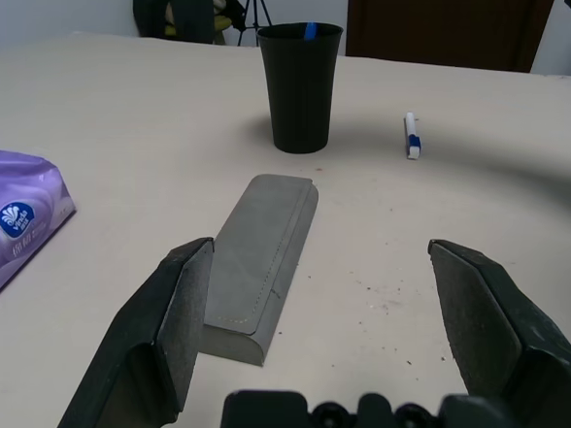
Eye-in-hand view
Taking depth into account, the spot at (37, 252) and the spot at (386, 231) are 10.4 inches apart.
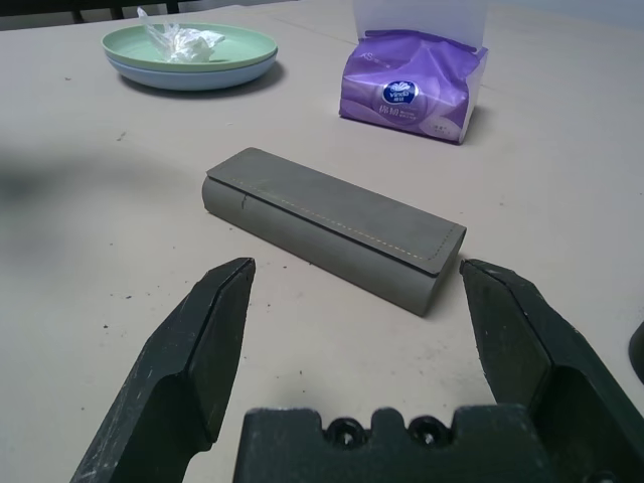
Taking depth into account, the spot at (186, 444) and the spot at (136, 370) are 0.8 inches apart.
